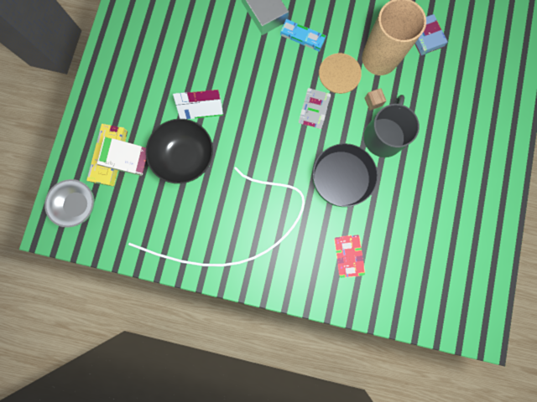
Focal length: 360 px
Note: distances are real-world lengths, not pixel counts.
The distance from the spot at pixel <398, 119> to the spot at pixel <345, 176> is 6.6 inches.
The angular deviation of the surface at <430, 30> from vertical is 90°.
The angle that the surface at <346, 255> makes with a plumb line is 90°.
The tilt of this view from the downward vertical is 8°.
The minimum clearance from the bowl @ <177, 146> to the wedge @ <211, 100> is 1.3 inches.
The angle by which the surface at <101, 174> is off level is 0°.
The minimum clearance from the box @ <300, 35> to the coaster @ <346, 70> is 0.9 inches.
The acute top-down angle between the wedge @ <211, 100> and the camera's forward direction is 83°.
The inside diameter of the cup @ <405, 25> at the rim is 3.3 inches.
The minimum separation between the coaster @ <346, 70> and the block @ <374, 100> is 1.2 inches.
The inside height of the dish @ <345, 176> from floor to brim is 1.5 inches.
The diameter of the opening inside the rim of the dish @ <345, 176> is 5.1 inches.
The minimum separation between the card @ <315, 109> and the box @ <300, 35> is 3.6 inches.
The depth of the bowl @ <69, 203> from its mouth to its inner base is 0.9 inches.
